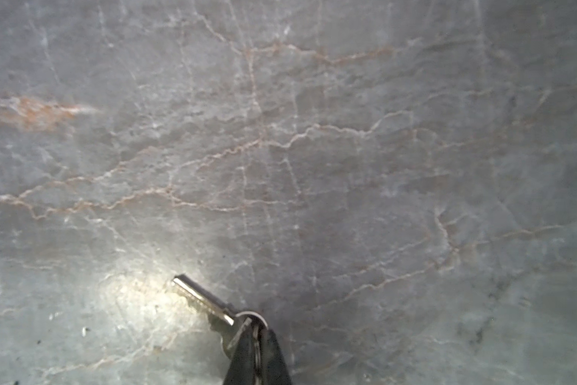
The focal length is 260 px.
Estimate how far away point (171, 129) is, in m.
0.091
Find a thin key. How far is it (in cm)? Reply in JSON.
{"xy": [203, 297], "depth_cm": 9.9}
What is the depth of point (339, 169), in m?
0.090
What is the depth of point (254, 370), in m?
0.076
